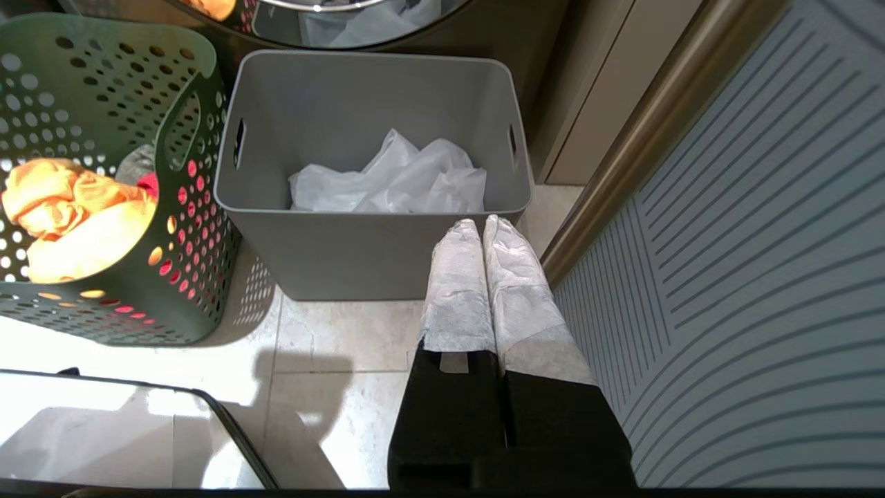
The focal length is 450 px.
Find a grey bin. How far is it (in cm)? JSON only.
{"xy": [360, 256], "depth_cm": 58.7}
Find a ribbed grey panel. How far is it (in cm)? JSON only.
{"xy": [726, 276], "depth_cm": 26.6}
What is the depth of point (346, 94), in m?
0.653
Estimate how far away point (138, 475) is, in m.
0.407
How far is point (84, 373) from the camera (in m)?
0.646
